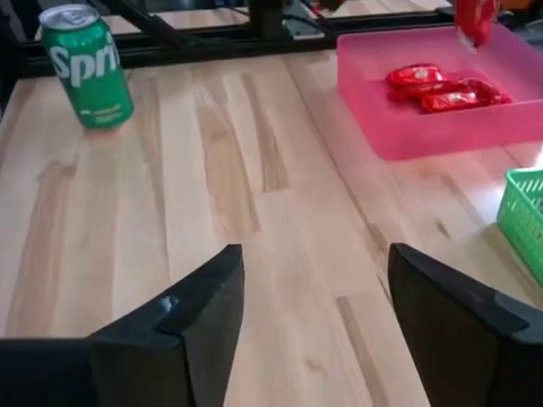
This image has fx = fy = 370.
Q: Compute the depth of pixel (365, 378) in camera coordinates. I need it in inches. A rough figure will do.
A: 10 in
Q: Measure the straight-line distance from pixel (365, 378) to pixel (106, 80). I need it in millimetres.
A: 381 mm
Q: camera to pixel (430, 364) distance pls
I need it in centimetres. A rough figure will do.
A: 8 cm
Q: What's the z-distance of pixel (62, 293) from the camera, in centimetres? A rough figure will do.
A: 31 cm
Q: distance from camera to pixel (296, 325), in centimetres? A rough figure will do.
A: 29 cm
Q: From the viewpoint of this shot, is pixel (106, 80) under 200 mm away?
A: No
